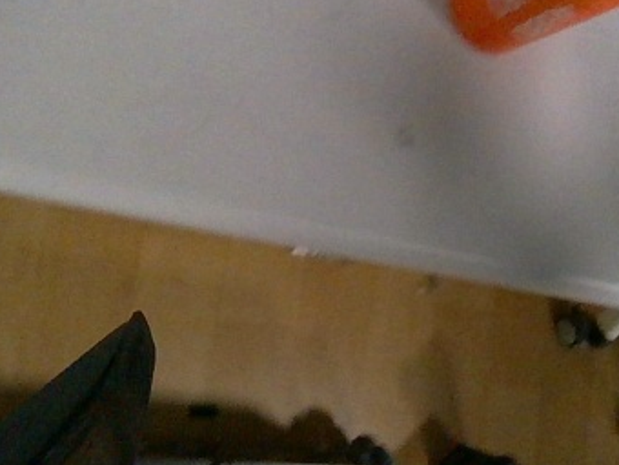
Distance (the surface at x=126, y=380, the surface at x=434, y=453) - 43 inches
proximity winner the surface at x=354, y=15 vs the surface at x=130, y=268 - the surface at x=354, y=15
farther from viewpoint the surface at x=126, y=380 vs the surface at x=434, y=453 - the surface at x=434, y=453
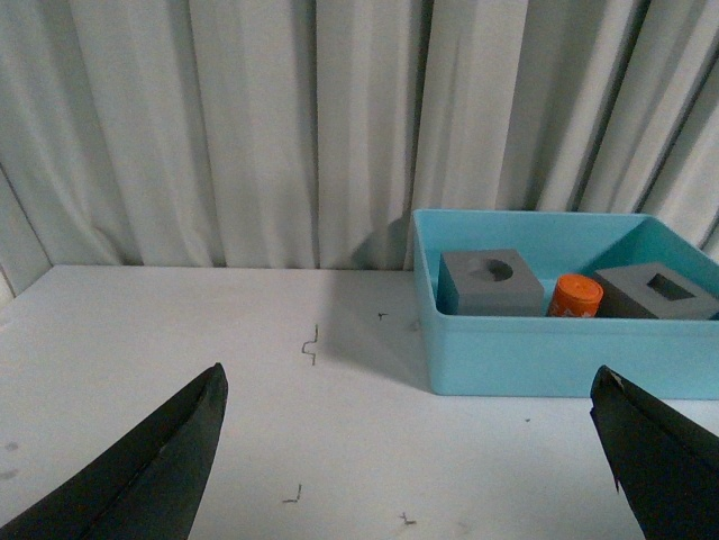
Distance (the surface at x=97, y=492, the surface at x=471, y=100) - 20 inches
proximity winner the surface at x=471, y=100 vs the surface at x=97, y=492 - the surface at x=97, y=492
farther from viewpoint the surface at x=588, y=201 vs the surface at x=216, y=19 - the surface at x=588, y=201
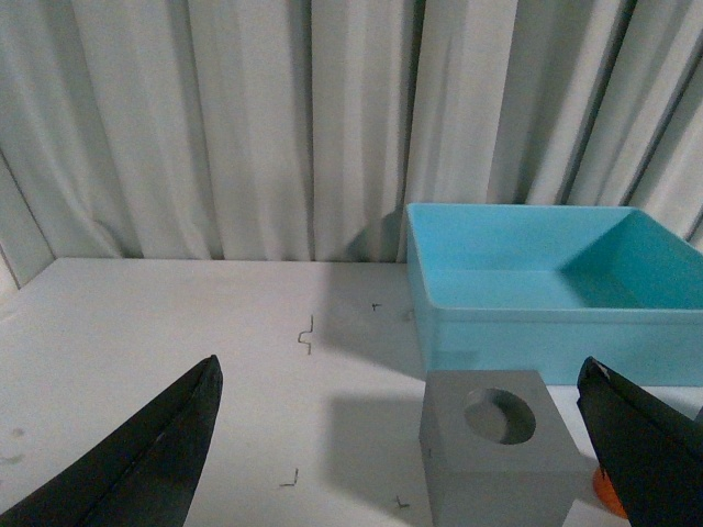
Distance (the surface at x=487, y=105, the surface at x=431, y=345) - 11 inches
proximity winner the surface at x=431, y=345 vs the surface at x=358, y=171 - the surface at x=431, y=345
